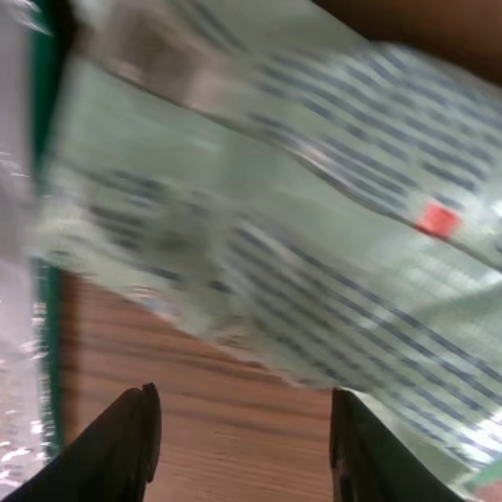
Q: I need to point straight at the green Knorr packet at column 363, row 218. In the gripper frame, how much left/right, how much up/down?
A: right by 2.6 cm / up by 4.0 cm
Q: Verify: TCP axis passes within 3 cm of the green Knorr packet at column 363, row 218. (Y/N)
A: N
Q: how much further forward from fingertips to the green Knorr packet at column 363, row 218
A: 1.1 cm
